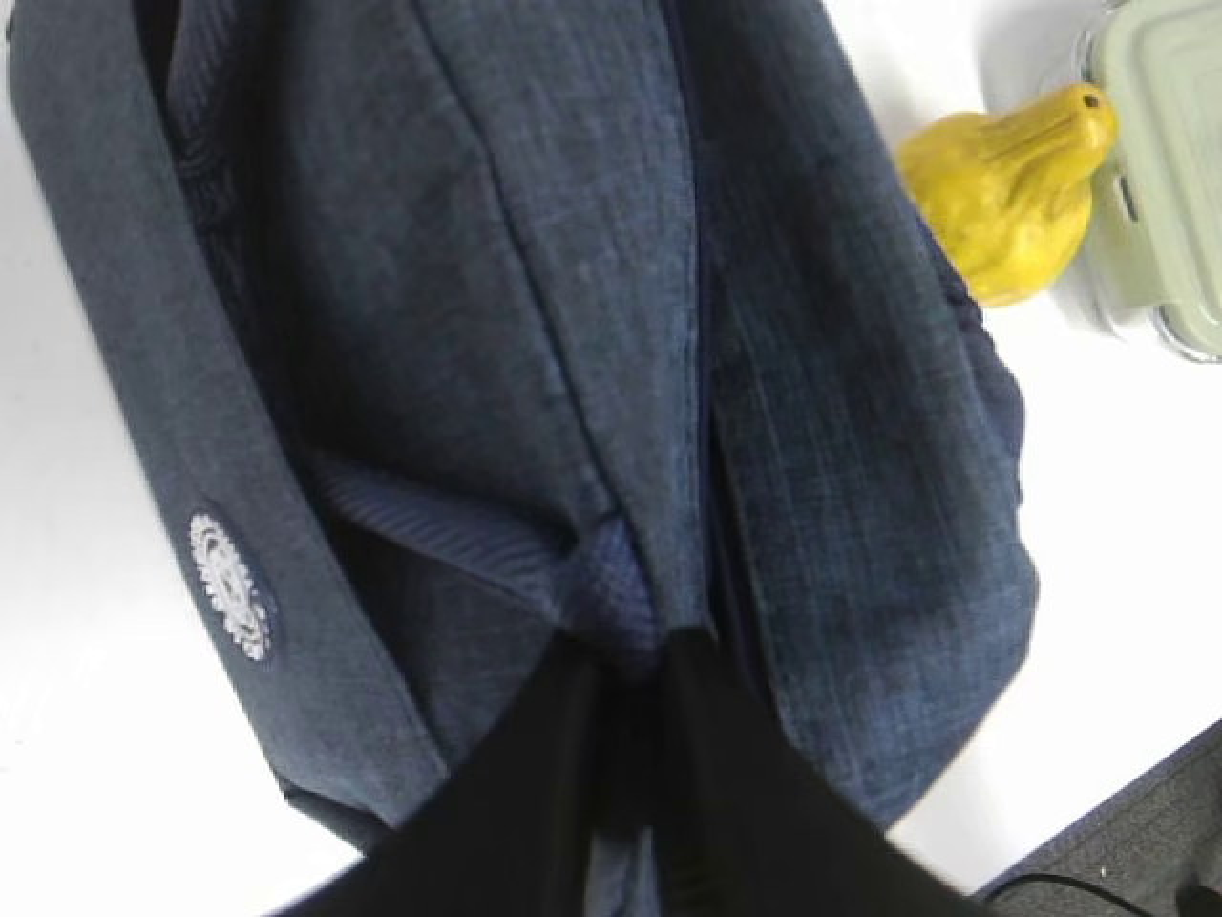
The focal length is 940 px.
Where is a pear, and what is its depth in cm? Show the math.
Location: (1003, 182)
Edge pixels: (988, 113), (1075, 255)
Apparent size = √((1075 − 988)² + (255 − 113)²) = 167 px
True size ≈ 5.9 cm
Depth = focal length × true size ÷ apparent size = 940 × 5.9 ÷ 167 = 33.2 cm
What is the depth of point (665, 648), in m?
0.101
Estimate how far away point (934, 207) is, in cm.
33.1
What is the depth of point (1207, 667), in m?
0.404
